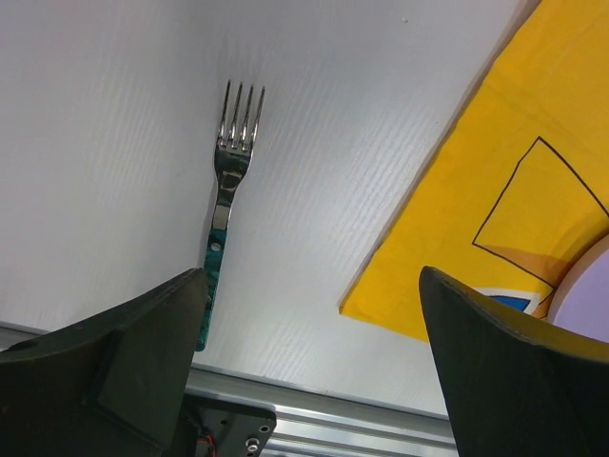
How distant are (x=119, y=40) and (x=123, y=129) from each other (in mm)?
50

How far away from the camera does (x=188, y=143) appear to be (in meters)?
0.236

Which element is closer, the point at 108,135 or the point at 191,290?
the point at 191,290

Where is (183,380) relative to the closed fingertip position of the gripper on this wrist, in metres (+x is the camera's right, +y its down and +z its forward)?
(-0.044, 0.032, -0.024)

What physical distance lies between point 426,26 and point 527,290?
239mm

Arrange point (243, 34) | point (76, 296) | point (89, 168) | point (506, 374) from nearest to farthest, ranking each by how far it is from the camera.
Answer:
point (506, 374) < point (243, 34) < point (89, 168) < point (76, 296)

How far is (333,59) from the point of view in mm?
224

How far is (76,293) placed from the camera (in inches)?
10.89

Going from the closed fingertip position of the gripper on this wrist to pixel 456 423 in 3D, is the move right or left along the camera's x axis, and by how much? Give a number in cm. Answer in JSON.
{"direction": "right", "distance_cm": 4.4}

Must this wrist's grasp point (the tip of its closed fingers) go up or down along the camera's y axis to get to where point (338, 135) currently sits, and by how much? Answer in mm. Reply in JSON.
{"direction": "up", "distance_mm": 81}

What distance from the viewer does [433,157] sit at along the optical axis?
0.855ft

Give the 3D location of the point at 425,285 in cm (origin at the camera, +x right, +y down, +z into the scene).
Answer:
(4.4, 2.1, 14.2)

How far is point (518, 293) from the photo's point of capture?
1.074 ft

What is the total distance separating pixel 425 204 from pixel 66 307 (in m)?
0.283

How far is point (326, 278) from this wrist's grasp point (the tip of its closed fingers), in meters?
0.150

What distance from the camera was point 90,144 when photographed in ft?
0.753

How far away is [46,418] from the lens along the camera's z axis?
63mm

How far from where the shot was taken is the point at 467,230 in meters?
0.290

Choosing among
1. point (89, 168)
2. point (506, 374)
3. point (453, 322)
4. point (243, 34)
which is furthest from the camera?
point (89, 168)

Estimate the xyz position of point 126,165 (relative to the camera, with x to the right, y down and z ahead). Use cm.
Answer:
(-11.8, -4.1, 23.8)

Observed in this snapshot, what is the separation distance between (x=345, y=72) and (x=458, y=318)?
0.172 metres

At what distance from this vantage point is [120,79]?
215 millimetres

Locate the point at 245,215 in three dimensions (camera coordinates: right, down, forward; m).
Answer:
(-0.045, -0.010, 0.263)

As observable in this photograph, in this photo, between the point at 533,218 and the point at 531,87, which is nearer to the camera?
the point at 531,87

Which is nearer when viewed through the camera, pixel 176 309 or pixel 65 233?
pixel 176 309

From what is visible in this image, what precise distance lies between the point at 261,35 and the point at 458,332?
0.625 ft

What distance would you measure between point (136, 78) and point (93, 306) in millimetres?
174
